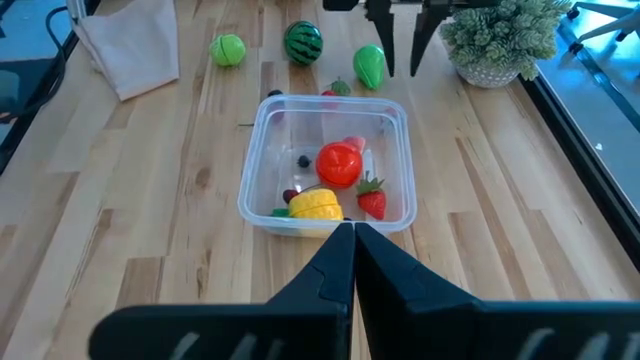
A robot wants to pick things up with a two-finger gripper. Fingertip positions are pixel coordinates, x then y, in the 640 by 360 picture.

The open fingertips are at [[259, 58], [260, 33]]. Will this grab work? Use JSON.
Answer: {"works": false, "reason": "misses"}

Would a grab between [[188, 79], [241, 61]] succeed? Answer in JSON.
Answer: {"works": false, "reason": "finger_hits_object"}

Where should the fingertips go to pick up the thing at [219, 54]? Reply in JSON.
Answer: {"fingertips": [[203, 66], [255, 50]]}

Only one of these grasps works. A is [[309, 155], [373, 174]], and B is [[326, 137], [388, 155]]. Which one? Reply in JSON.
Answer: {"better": "A", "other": "misses"}

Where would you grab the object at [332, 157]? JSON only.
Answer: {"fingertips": [[307, 169], [370, 174]]}

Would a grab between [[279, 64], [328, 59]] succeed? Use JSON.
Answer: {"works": false, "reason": "misses"}

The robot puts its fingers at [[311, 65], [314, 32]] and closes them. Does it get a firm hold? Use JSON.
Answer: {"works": true}

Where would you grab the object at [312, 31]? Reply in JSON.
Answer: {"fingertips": [[277, 43], [329, 51]]}

